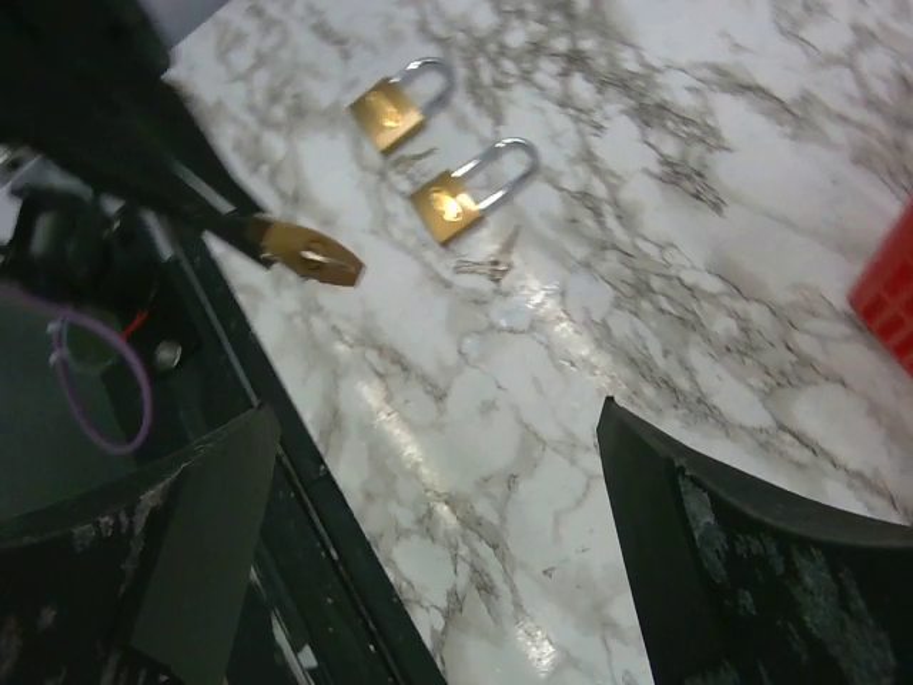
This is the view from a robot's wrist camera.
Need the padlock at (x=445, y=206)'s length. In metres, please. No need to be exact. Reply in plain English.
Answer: Probably 0.12 m.
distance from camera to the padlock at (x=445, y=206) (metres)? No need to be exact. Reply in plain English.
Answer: About 0.48 m from the camera.
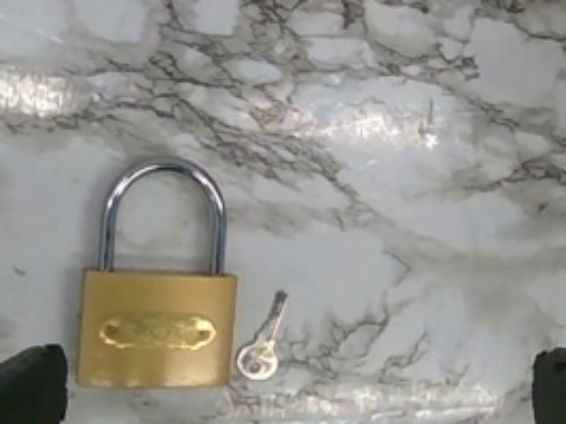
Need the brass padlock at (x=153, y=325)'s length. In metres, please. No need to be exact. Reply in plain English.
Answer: Probably 0.10 m.
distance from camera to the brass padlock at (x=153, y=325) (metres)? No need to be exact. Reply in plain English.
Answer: About 0.36 m from the camera.
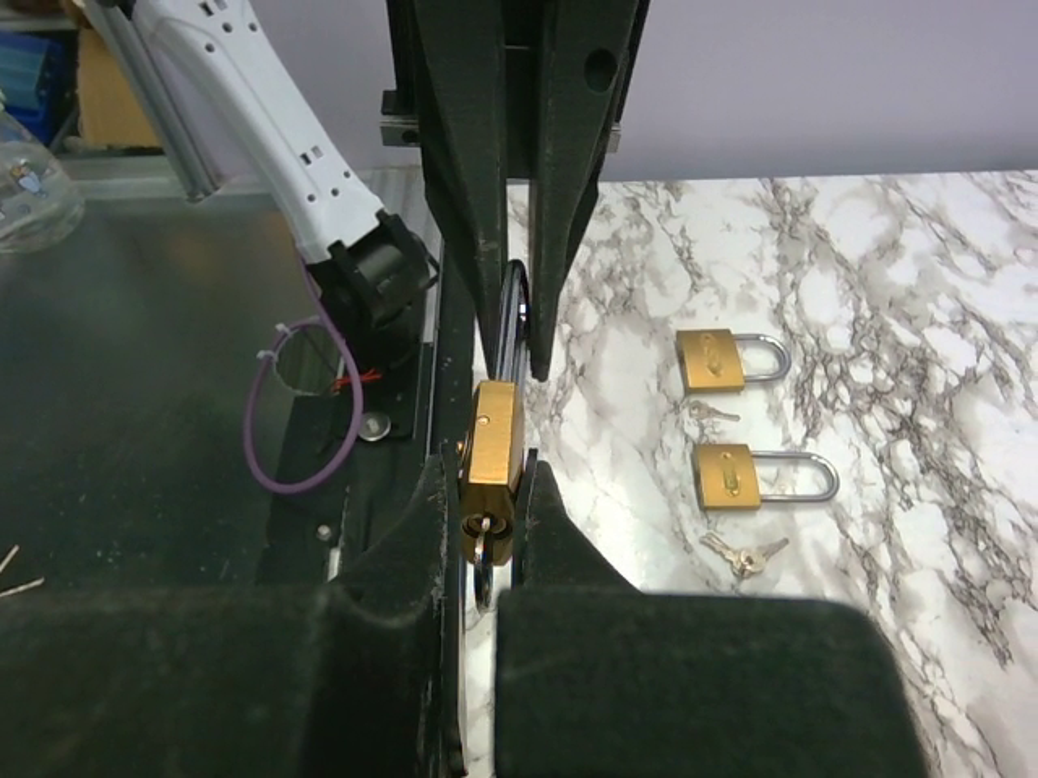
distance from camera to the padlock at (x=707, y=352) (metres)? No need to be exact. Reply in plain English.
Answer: About 0.58 m from the camera.
